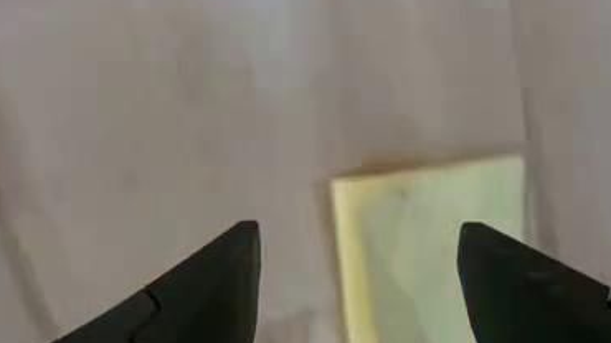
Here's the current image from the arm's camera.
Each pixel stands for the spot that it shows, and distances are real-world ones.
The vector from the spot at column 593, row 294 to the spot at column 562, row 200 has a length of 15.5 cm.
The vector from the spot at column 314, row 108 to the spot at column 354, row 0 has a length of 3.8 cm.
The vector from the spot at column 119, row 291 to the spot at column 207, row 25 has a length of 9.3 cm.
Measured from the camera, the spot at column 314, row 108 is 18.3 cm away.
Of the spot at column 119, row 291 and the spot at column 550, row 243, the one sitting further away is the spot at column 550, row 243.
